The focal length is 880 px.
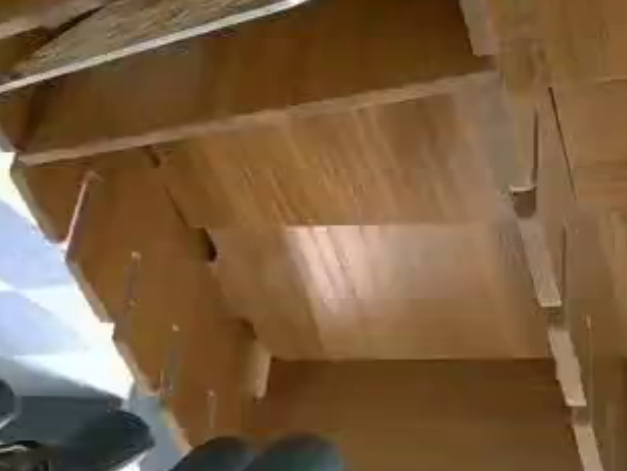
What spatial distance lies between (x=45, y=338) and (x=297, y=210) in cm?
285.5

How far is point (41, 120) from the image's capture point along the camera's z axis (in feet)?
0.60

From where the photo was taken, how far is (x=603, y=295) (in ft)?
0.69

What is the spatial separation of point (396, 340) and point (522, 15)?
11.6 centimetres

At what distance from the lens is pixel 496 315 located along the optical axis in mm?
237

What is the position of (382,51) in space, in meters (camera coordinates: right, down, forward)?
(0.010, -0.031, 0.152)

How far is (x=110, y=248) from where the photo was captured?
212mm

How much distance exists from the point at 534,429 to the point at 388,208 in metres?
0.07

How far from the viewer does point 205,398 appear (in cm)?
24.6

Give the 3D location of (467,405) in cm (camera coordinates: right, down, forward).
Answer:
(3.8, 4.4, 24.3)

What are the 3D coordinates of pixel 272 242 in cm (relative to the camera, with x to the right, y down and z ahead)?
(-1.2, 0.2, 24.1)

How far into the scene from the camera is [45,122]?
183mm

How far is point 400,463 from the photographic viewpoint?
0.24 metres

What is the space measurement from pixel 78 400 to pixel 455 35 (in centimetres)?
361.5

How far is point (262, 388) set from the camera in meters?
0.27

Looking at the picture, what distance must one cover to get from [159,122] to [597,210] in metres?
0.09

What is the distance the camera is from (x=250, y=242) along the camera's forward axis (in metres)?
0.24

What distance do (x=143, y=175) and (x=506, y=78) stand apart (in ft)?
0.36
